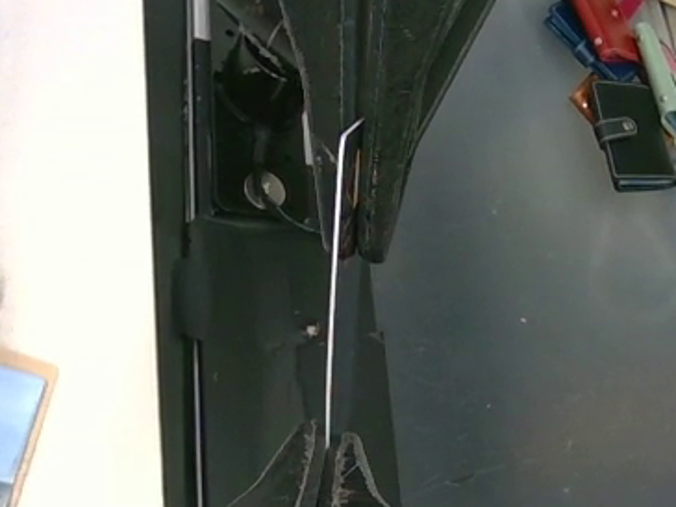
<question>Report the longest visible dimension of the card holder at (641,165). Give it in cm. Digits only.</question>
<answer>10.8</answer>
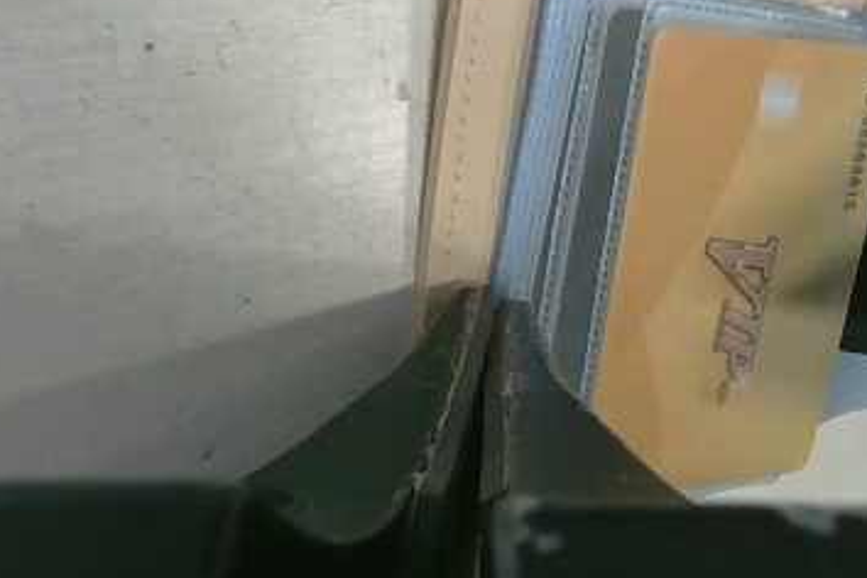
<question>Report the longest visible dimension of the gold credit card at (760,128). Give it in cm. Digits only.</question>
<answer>8.4</answer>
